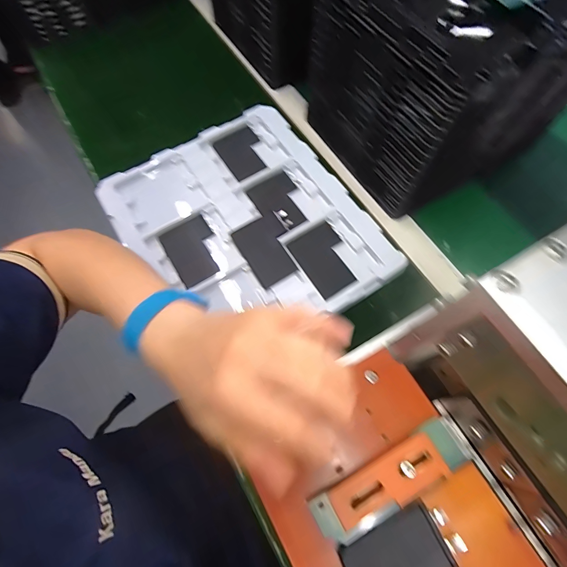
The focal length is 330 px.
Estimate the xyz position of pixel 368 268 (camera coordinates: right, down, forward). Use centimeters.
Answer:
(10.3, -1.9, 39.8)

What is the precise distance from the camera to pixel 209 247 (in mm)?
420

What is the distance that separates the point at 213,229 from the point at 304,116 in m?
0.227

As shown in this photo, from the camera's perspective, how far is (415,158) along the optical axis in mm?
347

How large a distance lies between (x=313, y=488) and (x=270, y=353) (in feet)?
0.376

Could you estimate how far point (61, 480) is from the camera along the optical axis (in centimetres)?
21.0

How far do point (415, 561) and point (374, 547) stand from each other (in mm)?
25

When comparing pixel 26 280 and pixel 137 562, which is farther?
pixel 26 280

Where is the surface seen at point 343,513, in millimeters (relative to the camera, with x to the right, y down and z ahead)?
(39, 147, 214)

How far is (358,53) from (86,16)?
1.864ft

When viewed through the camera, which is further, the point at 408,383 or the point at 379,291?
the point at 379,291

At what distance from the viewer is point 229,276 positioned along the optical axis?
39.0cm

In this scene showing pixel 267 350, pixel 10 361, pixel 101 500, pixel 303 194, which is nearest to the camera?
pixel 267 350

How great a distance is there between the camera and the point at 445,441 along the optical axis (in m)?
0.231

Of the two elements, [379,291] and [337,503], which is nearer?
[337,503]

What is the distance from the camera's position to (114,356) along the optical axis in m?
0.455

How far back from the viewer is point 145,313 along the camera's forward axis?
0.248 meters

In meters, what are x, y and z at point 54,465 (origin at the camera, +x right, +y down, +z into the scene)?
(-0.151, 0.120, 0.219)

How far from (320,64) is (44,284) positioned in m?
0.398

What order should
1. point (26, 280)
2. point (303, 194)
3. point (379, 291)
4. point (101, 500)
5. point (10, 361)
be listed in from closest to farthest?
point (101, 500) < point (10, 361) < point (26, 280) < point (379, 291) < point (303, 194)

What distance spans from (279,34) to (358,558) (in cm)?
57.8

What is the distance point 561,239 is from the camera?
14.9 cm

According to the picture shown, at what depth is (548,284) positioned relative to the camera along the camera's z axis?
0.141m
